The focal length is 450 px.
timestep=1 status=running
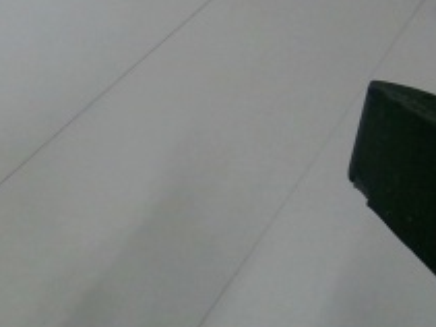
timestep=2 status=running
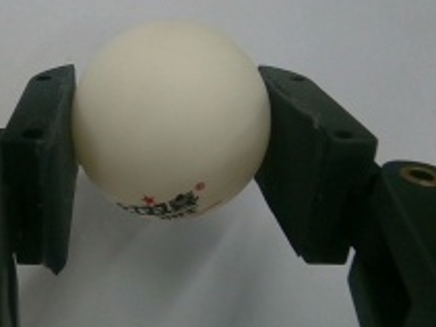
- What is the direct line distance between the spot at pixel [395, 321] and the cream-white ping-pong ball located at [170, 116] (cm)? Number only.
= 4.6
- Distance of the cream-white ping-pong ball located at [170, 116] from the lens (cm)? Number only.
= 7.4
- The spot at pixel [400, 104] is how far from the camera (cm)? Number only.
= 16.1
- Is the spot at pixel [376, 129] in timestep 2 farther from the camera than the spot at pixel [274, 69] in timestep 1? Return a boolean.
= false
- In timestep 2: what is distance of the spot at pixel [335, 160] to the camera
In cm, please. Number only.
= 8.0
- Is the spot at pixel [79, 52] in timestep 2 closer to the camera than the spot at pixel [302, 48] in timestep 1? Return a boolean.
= true
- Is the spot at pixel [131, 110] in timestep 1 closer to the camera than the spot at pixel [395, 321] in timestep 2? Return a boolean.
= false
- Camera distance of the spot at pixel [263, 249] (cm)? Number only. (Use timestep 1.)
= 17.4
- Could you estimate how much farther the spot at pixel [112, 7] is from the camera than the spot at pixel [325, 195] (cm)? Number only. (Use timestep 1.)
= 3.9
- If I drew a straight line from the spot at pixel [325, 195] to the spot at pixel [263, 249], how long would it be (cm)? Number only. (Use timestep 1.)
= 3.7
